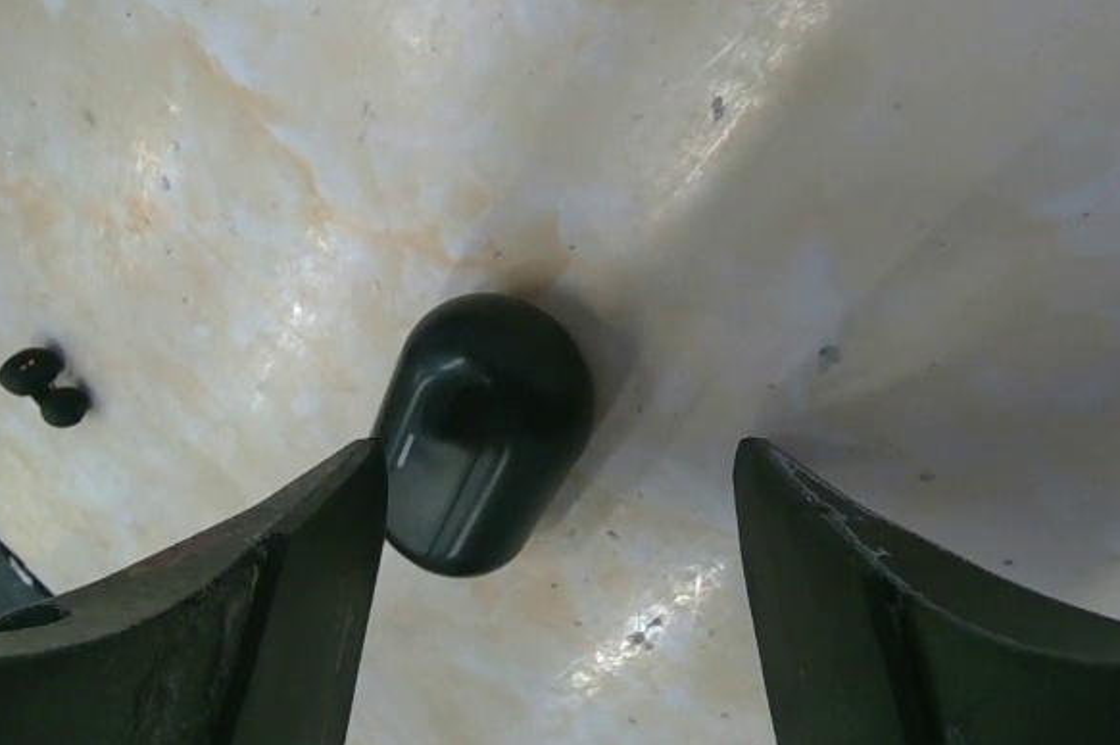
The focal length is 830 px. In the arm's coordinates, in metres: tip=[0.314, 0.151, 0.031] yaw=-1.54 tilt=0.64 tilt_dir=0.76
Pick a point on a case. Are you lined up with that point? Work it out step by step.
Case: at (485, 432)
Spot straight below the gripper: (566, 450)
Error right in the image ≈ -0.012 m
Error up in the image ≈ 0.004 m
Image right, in the arm's axes = (cos(yaw), sin(yaw)) = (cos(-1.54), sin(-1.54)) = (0.031, -1.000)
Image up, in the arm's axes = (-sin(yaw), cos(yaw)) = (1.000, 0.031)
Move = error right · image right + error up · image up = -0.012 · (0.031, -1.000) + 0.004 · (1.000, 0.031) = (0.004, 0.012) m
Goal = tip + move = (0.314, 0.151) + (0.004, 0.012) = (0.318, 0.163) m
Length of the move = √(0.004² + 0.012²) = 0.013 m
Lined up (within 0.02 m)? 0.013 < 0.02, so yes
